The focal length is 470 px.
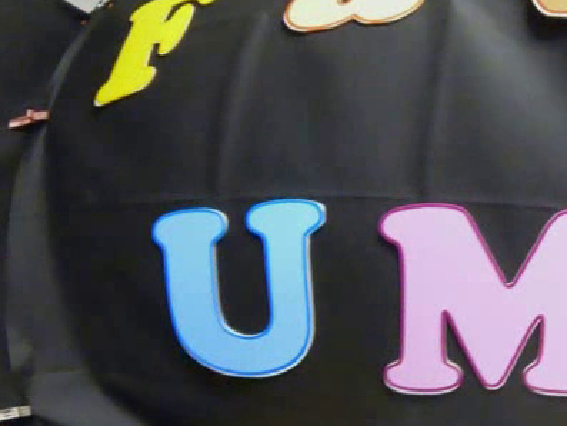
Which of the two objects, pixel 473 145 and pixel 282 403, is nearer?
pixel 473 145

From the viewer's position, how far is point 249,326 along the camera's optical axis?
74.8 cm

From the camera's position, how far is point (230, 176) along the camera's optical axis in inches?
30.41

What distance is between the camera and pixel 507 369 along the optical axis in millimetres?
548

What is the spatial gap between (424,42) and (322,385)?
2.075 feet

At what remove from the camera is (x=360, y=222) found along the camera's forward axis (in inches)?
26.40

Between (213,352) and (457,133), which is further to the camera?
(213,352)

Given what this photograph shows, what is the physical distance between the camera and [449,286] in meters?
0.60

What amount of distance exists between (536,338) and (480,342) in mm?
81

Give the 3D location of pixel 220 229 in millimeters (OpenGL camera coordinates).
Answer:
(-107, -25, -769)

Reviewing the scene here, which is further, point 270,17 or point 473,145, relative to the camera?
point 270,17

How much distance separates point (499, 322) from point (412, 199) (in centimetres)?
23.6

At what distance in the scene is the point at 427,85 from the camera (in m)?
0.65

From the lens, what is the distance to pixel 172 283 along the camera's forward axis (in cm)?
78.4

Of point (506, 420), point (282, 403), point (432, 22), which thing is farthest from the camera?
point (282, 403)

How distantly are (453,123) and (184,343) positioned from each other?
595 millimetres

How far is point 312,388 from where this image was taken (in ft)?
2.31

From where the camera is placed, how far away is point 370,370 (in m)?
0.65

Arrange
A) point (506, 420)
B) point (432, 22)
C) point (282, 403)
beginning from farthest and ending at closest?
point (282, 403)
point (432, 22)
point (506, 420)

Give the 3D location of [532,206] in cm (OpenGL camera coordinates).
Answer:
(33.2, 1.9, -55.7)

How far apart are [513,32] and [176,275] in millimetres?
684

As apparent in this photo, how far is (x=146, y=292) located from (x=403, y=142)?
0.51 metres

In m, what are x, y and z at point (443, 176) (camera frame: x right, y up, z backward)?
(0.220, 0.060, -0.620)
